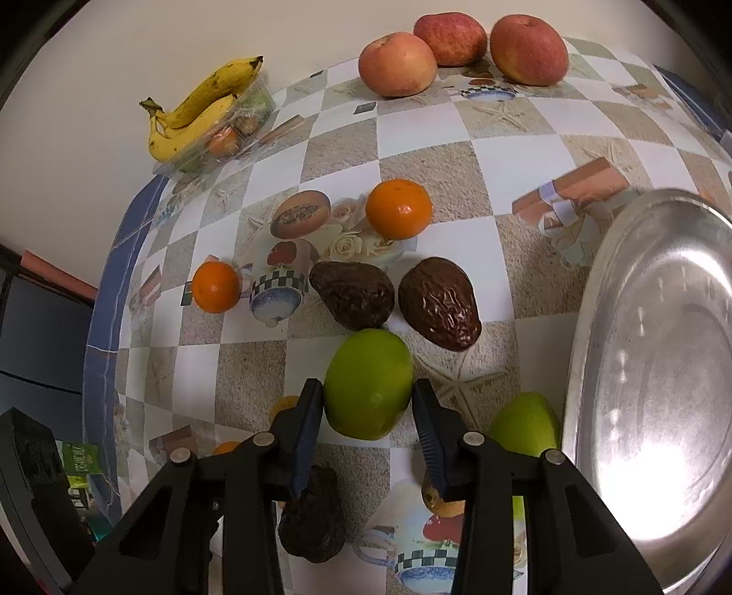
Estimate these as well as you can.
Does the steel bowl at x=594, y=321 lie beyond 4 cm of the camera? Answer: Yes.
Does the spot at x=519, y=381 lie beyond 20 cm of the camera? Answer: No.
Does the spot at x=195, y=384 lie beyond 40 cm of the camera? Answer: No.
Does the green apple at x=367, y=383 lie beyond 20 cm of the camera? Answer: No.
